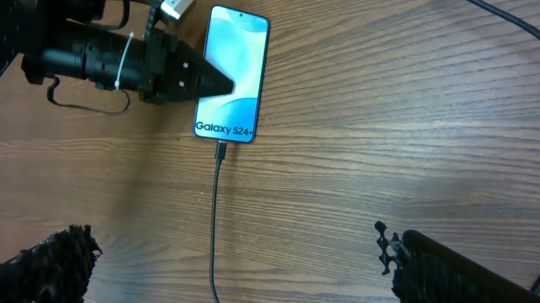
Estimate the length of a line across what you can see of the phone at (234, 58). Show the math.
Real size ≈ 15.8 cm
Edge pixels: (223, 140), (241, 11)
Apparent size = sqrt((241 - 223)^2 + (140 - 11)^2) = 130 px
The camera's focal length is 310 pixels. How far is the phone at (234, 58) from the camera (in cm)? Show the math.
Depth = focal length * real size / apparent size = 310 * 15.8 / 130 = 37.7 cm
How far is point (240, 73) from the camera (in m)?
0.380
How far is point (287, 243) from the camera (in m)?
0.360
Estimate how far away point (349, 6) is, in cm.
34.1
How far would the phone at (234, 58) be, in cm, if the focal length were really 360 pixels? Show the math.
Depth = focal length * real size / apparent size = 360 * 15.8 / 130 = 43.8 cm
